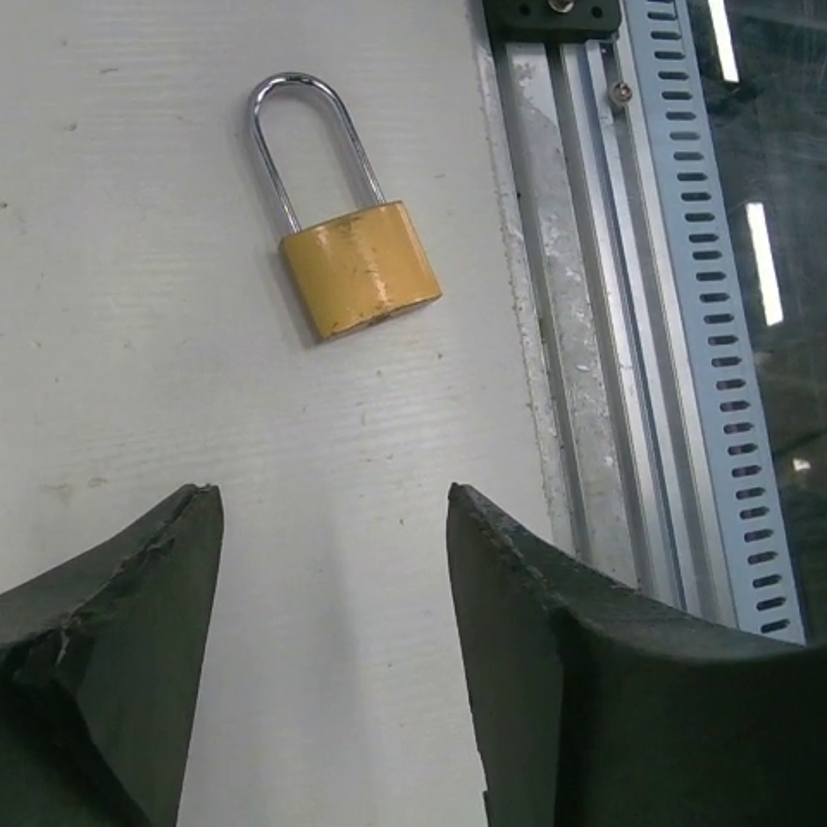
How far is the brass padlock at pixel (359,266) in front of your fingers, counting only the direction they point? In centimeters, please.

Roughly 14.4 cm.

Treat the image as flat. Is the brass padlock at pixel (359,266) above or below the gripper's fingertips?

Above.

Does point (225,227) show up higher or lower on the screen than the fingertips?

Higher.

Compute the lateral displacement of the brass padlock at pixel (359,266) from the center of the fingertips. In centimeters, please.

0.9 cm right.

